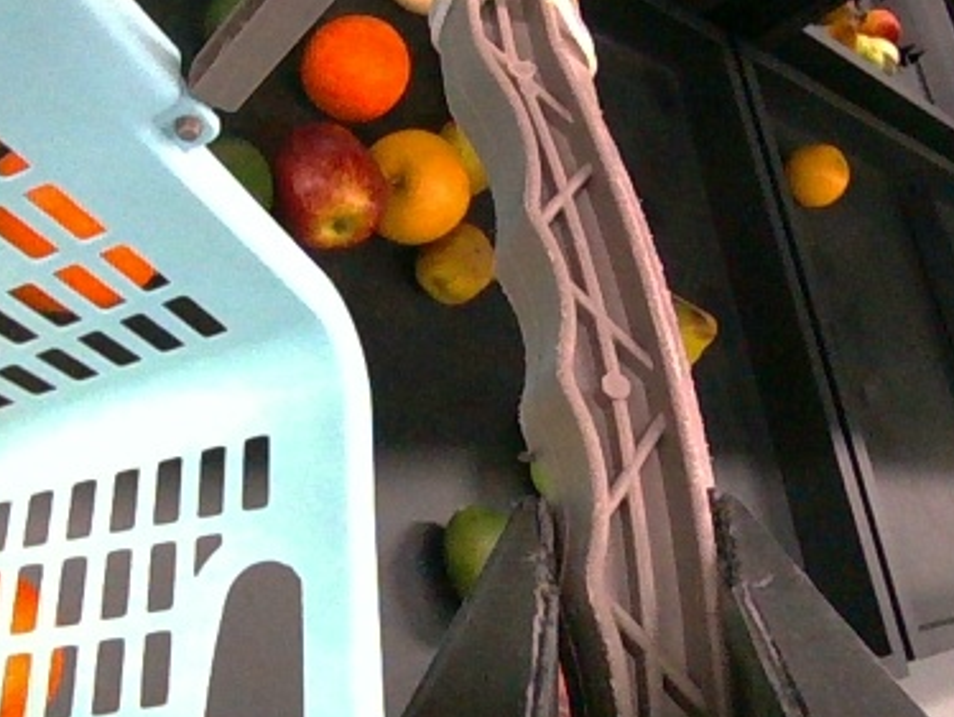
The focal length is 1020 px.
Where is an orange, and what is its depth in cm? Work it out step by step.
Position in the image: (353, 62)
Edge pixels: (302, 68), (409, 68)
Span in the image = 409 - 302 = 107 px
Real span ≈ 7.6 cm
Depth = focal length · real span / span in the image = 1020 · 7.6 / 107 = 72.4 cm
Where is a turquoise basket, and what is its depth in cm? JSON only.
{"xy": [19, 330], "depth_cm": 30.8}
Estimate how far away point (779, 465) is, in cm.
101.1
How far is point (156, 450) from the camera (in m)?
0.303
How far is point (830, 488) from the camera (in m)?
0.980
